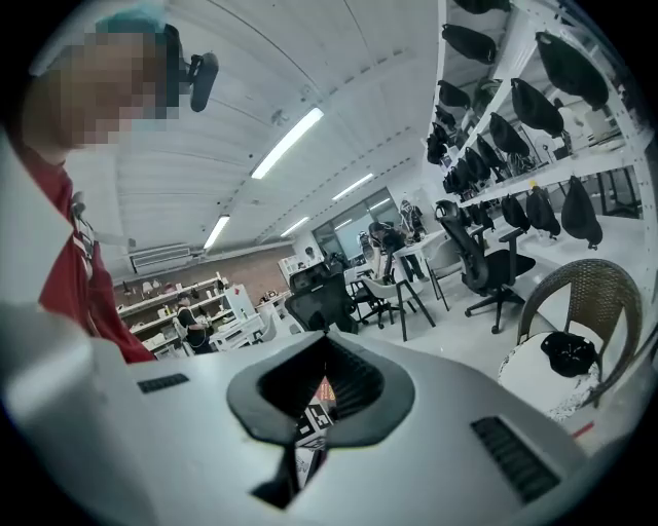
(1) What's the distance to the point at 431,312 from the camera position, in m? Leave out the unit.
Solution: 1.64
(2) What's the distance to the point at 449,225 from the camera position, in m? Leave out the unit.
Solution: 1.09
(3) What's the distance to the point at 239,201 from the camera position, in m? Leave out the unit.
Solution: 2.49
(4) What's the distance to the point at 293,172 from the camera position, in m? Leave out the unit.
Solution: 2.73
(5) What's the distance to the point at 422,182 from the camera position, in m? Leave out the unit.
Solution: 3.97
(6) What's the distance to the point at 344,180 from the camera position, in m? Leave out the unit.
Solution: 3.77
(7) Can you tell if the point at 375,148 is more than 7 meters away from the camera?
Solution: No.
(8) Any idea how far the point at 293,172 is from the point at 431,312, in m? Leave out the unit.
Solution: 3.21
